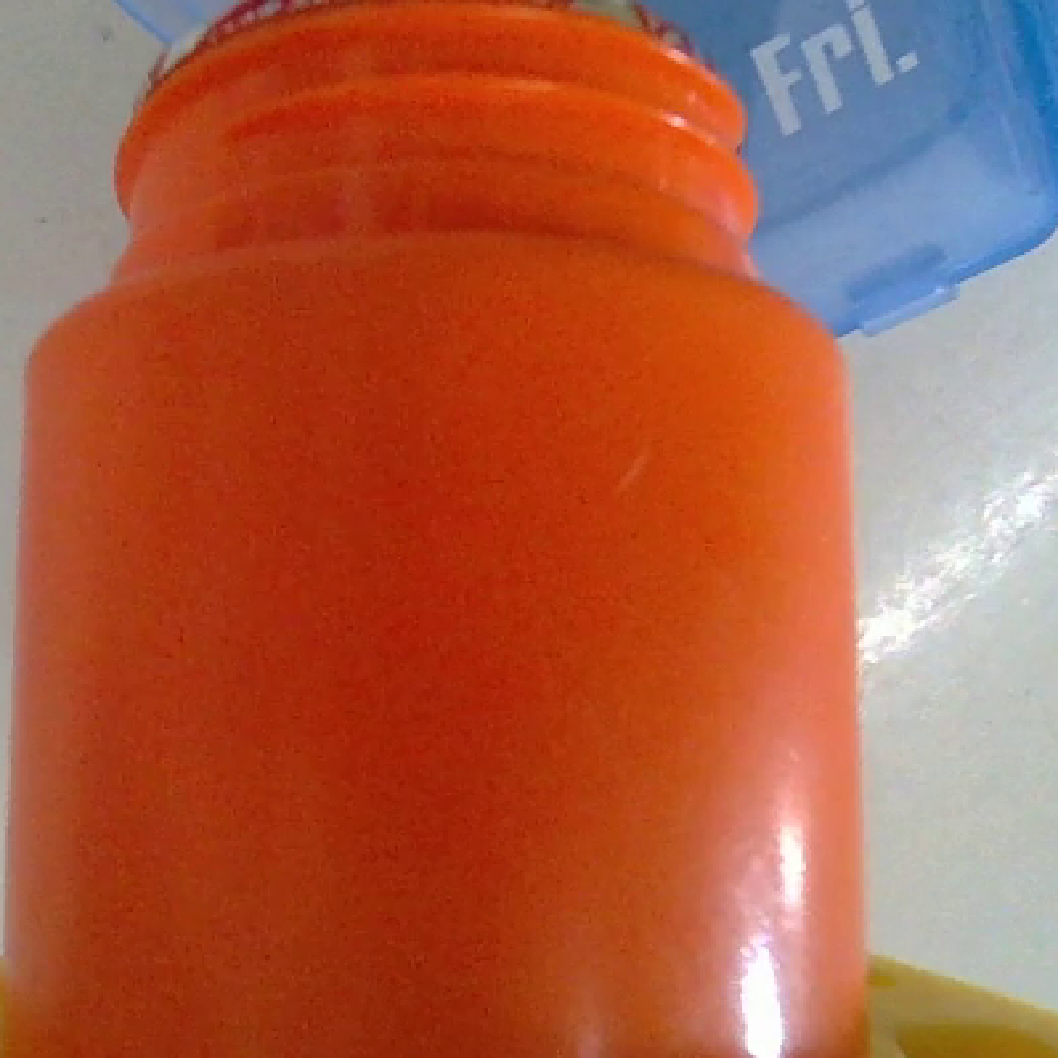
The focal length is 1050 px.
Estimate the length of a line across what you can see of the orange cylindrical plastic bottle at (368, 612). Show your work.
Physical span ≈ 5.4 cm
Endpoints: (19, 612), (852, 612)
Span in pixels = 852 - 19 = 833 px
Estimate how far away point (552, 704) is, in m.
0.057
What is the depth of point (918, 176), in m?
0.081
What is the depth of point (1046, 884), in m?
0.135
